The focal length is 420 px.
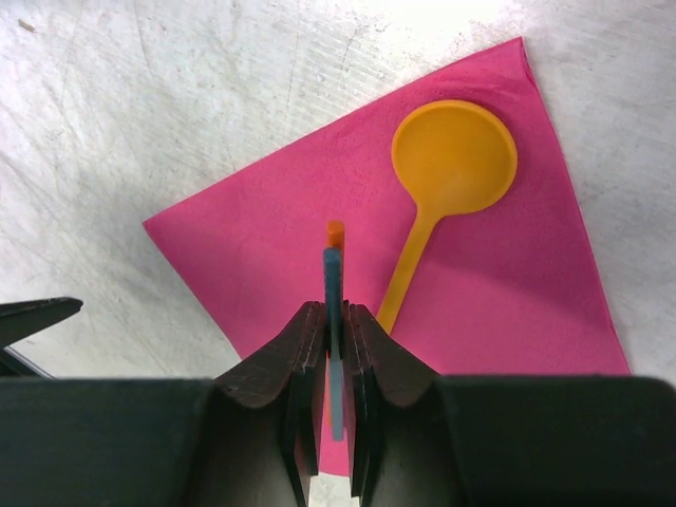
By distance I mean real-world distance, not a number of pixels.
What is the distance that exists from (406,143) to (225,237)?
0.11 metres

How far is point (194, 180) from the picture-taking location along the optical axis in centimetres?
20.9

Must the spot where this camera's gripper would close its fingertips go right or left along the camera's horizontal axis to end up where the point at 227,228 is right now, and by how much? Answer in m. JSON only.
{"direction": "left", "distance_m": 0.052}

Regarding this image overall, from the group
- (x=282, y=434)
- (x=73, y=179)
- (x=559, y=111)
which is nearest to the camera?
(x=282, y=434)

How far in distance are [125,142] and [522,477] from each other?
9.34 inches

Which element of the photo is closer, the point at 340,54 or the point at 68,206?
the point at 340,54

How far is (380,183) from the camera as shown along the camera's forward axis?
0.17m

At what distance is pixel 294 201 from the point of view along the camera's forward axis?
0.19m

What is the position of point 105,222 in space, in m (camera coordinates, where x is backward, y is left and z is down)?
(-0.258, 0.144, -0.019)

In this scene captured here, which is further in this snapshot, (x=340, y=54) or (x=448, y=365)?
(x=448, y=365)

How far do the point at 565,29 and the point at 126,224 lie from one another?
0.24 metres

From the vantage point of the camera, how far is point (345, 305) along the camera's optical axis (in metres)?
0.14

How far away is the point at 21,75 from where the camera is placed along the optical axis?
0.23 metres

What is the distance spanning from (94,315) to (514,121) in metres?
0.32

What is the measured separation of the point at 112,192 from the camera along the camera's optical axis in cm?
24.2

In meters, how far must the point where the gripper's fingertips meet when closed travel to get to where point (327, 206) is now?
0.05

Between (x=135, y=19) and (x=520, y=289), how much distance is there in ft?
0.65

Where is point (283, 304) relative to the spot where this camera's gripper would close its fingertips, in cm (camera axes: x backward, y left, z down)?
(-7.3, 2.5, 0.9)

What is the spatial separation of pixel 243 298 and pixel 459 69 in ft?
0.53

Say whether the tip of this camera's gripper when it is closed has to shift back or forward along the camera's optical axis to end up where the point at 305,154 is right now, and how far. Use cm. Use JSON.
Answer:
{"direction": "forward", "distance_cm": 2.5}

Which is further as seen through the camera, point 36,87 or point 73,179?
point 73,179

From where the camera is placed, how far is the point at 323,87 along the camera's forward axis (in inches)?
6.22

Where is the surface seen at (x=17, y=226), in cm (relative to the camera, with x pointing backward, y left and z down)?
(-30.7, 23.8, -1.9)

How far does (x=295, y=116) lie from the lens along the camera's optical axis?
169 mm

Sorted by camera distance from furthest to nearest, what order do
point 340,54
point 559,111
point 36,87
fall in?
point 36,87
point 340,54
point 559,111

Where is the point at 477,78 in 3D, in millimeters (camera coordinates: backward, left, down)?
(-129, -45, -54)

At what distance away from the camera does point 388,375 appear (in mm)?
79
